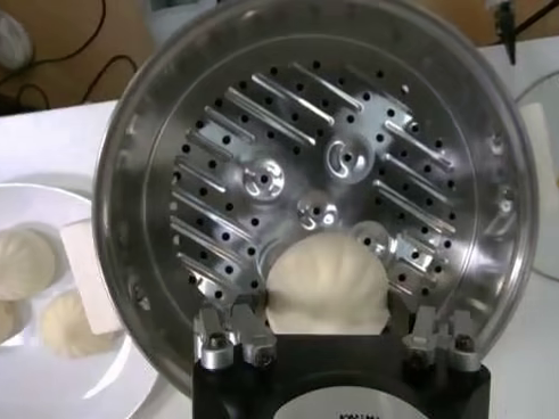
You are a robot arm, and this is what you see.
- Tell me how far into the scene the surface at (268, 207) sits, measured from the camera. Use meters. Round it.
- 0.31m
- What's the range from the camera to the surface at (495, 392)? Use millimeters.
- 471mm
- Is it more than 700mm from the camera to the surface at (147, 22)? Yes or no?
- yes
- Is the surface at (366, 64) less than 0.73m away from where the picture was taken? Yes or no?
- yes
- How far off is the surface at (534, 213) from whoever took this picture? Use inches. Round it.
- 9in
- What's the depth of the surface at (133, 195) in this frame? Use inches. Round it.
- 11in
